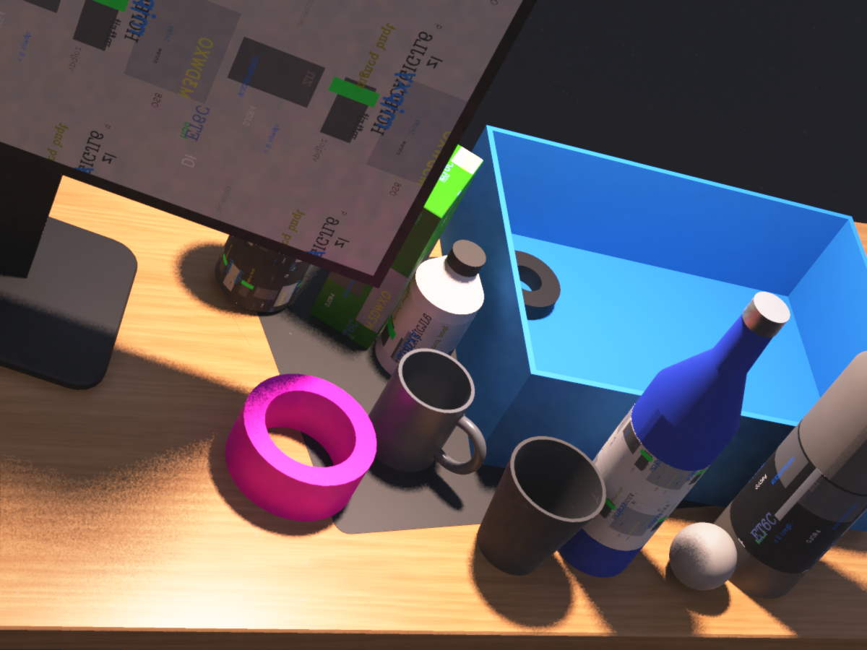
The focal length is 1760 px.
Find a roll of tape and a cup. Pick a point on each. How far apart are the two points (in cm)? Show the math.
Roll of tape: pixel (287, 476), depth ≈ 134.0 cm
Cup: pixel (553, 487), depth ≈ 143.7 cm
Offset in the image plane ≈ 20.9 cm
Depth offset = 143.7 − 134.0 = 9.7 cm
Distance = √(offset in the image plane² + depth offset²) = √(20.9² + 9.7²) = 23.0 cm
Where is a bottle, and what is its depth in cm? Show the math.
Position in the image: (671, 440)
Edge pixels: (637, 400), (712, 461)
Apparent span = √((712 − 637)² + (461 − 400)²) = 97 px
Physical span ≈ 7.4 cm
Depth = focal length × physical span ÷ apparent span = 1760 × 7.4 ÷ 97 = 134.3 cm
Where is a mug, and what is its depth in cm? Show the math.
Position in the image: (422, 425)
Edge pixels: (412, 350), (432, 462)
Apparent span = √((432 − 412)² + (462 − 350)²) = 114 px
Physical span ≈ 9.5 cm
Depth = focal length × physical span ÷ apparent span = 1760 × 9.5 ÷ 114 = 146.7 cm
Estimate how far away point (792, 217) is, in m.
1.737
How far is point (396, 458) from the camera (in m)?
1.445
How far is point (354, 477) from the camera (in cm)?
136.5
